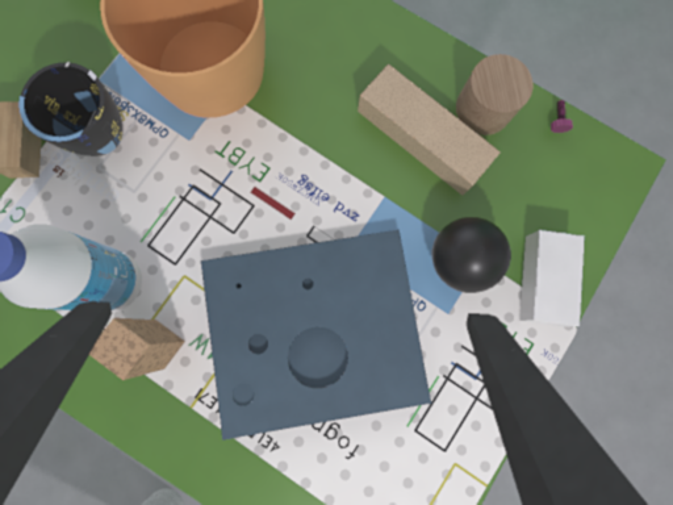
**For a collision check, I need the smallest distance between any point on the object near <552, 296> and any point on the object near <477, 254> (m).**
0.027 meters.

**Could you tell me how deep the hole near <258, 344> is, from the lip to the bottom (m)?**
0.007 meters.

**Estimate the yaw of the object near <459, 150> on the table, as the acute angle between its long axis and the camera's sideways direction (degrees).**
40°.

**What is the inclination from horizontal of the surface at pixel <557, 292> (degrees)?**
0°.

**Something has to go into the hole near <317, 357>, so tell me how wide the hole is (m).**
0.053 meters.

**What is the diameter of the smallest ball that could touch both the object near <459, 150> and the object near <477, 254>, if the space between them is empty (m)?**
0.030 meters.

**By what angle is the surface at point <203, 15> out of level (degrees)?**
79°.

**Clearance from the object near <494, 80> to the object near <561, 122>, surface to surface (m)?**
0.038 meters.

